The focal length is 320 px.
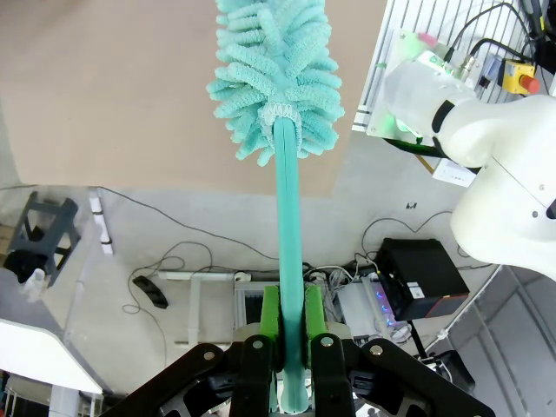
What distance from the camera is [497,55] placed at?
0.55m

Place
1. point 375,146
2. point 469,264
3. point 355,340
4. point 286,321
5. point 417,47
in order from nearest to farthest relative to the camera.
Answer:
point 286,321
point 417,47
point 375,146
point 355,340
point 469,264

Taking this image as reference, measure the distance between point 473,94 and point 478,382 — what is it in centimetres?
344.6

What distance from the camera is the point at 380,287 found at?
2.07 m

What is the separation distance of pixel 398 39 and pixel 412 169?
1.22 m

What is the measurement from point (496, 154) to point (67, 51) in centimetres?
60.2

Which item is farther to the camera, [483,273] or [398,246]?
[483,273]

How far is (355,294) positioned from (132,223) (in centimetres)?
147.9

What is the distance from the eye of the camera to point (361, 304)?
78.79 inches

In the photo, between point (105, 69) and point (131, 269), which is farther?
point (131, 269)

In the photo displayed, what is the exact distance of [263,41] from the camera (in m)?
0.14

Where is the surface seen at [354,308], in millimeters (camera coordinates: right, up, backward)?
(464, -623, -1974)

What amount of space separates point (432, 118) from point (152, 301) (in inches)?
82.39

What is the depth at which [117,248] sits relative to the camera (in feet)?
5.66

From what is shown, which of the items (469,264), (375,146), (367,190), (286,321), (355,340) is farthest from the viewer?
(469,264)

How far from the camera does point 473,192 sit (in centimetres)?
35.5

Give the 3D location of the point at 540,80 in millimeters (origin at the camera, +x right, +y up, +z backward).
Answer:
(657, 340, -554)

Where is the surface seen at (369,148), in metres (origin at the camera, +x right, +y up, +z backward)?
(0.431, 0.328, -1.515)

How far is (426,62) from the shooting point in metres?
0.52

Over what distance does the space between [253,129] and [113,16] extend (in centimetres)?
35.3

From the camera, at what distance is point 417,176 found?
1.67 meters

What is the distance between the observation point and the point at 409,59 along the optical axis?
1.769ft

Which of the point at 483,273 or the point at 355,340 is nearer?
the point at 355,340
